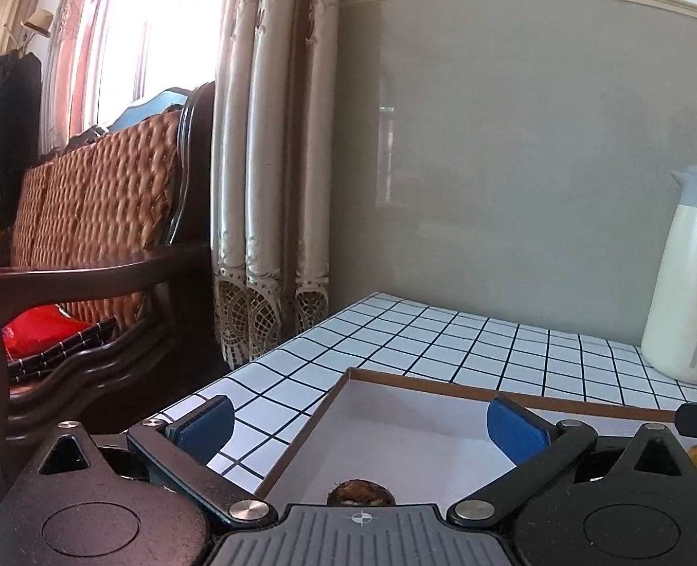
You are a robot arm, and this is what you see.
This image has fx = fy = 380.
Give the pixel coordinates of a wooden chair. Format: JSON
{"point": [80, 271]}

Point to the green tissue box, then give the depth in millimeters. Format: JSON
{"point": null, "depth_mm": null}

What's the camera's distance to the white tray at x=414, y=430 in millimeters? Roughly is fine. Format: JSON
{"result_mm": 287}

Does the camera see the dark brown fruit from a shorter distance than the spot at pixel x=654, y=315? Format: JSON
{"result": true}

